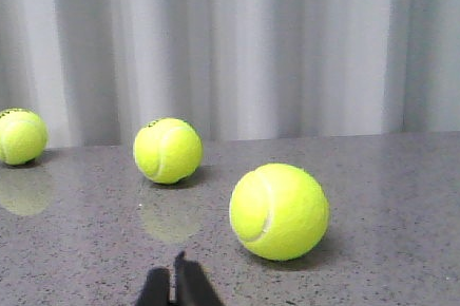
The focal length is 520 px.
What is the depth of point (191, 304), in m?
0.093
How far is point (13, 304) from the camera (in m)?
0.334
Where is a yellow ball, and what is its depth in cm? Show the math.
Location: (279, 209)
Edge pixels: (235, 233), (322, 190)
Span in pixels = √((322 - 235)² + (233 - 190)²) = 97 px
Actual span ≈ 6.5 cm
Distance from the camera = focal length · actual span / span in pixels = 520 · 6.5 / 97 = 34.8 cm
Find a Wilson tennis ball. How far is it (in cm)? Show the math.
Location: (16, 135)
Edge pixels: (3, 161), (29, 111)
Span in pixels = √((29 - 3)² + (161 - 111)²) = 56 px
Actual span ≈ 6.6 cm
Distance from the camera = focal length · actual span / span in pixels = 520 · 6.6 / 56 = 61.3 cm
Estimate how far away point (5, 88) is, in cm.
70.3
